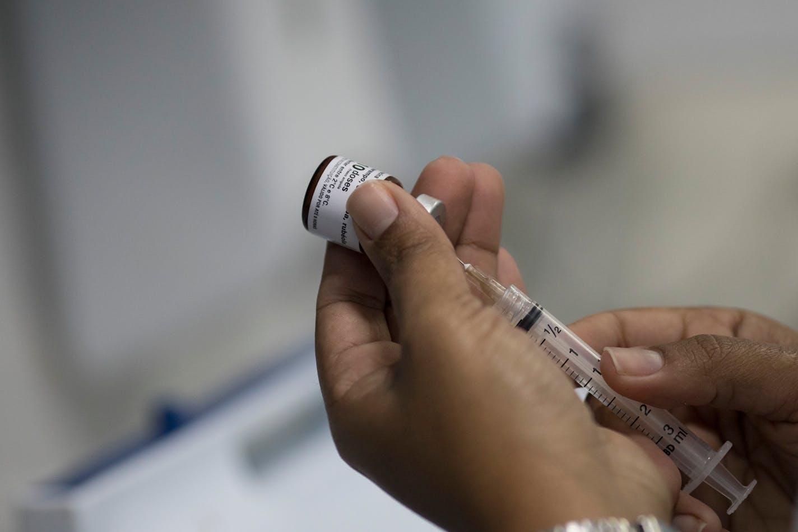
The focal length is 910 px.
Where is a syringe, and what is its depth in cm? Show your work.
Position in the image: (618, 404)
Edges: (460, 260), (743, 500)
Size in the image = √((743 - 460)² + (500 - 260)²) = 371 px
Actual size ≈ 10.2 cm
Distance from the camera = focal length × actual size / size in the image = 910 × 10.2 / 371 = 25.0 cm
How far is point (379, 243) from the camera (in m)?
0.225
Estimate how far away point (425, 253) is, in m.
0.219
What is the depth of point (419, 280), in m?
0.215
